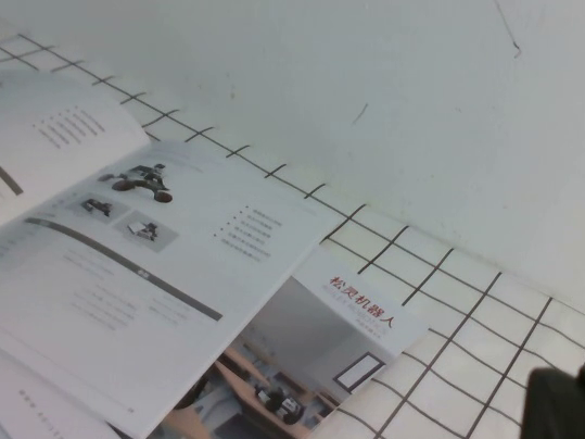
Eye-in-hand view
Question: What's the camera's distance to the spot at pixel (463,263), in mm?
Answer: Approx. 608 millimetres

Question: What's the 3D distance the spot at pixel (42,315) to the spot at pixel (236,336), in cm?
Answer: Approx. 12.8 centimetres

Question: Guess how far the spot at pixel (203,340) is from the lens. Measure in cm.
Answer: Approx. 45.5 centimetres

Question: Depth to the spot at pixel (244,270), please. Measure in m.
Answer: Approx. 0.522 metres

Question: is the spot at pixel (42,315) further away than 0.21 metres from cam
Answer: Yep

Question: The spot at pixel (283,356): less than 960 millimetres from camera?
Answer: Yep

